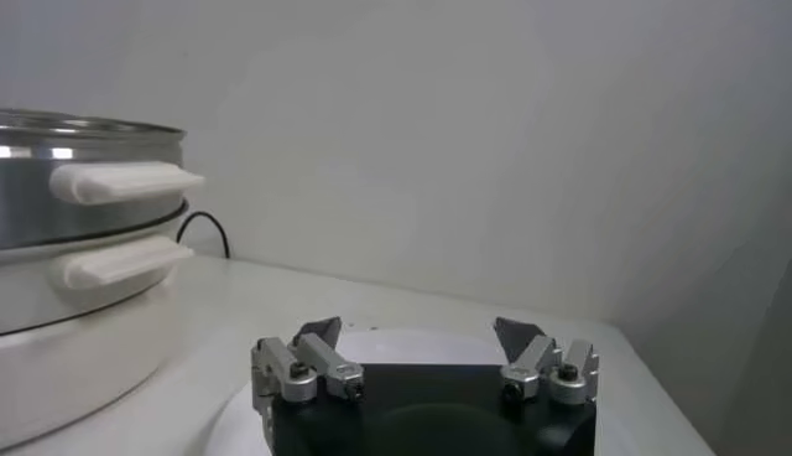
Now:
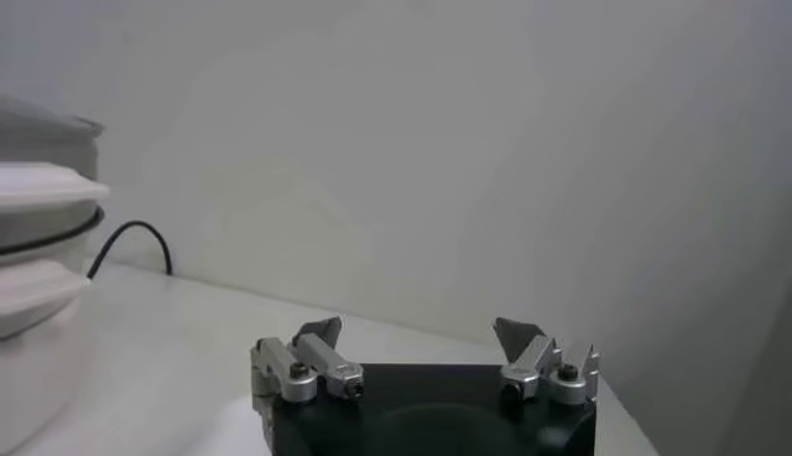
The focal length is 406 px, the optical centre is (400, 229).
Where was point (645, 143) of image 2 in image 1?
[652, 116]
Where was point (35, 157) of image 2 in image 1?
[148, 158]
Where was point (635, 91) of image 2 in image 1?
[641, 68]
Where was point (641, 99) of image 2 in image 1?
[647, 76]
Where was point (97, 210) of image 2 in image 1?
[183, 200]
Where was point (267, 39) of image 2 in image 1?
[303, 44]
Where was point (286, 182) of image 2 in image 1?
[325, 171]
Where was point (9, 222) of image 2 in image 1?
[136, 206]
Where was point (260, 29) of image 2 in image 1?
[296, 36]
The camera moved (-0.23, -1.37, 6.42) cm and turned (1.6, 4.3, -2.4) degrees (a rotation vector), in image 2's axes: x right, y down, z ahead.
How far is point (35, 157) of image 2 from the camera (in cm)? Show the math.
In image 1: (148, 158)
Lens distortion: small
Corrected for the turn = (148, 158) rotated by (-1.6, -4.3, 2.4) degrees = (108, 155)
Disparity in x = 108 - 35 = 73 px
Pixels from centre = 108 - 400 = -292 px
Depth = (focal length * move right - pixels from centre * move ahead) / disparity = (406 * (-0.23) - (-292) * 6.42) / 73 = (-93.38 - (-1874.64)) / 73 = 1781.26 / 73 = 24.4 cm
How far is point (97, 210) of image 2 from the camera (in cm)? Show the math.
In image 1: (183, 200)
Lens distortion: small
Corrected for the turn = (183, 200) rotated by (-1.6, -4.3, 2.4) degrees = (144, 200)
Disparity in x = 144 - 97 = 47 px
Pixels from centre = 144 - 400 = -256 px
Depth = (focal length * move right - pixels from centre * move ahead) / disparity = (406 * (-0.23) - (-256) * 6.42) / 47 = (-93.38 - (-1643.52)) / 47 = 1550.14 / 47 = 33.0 cm
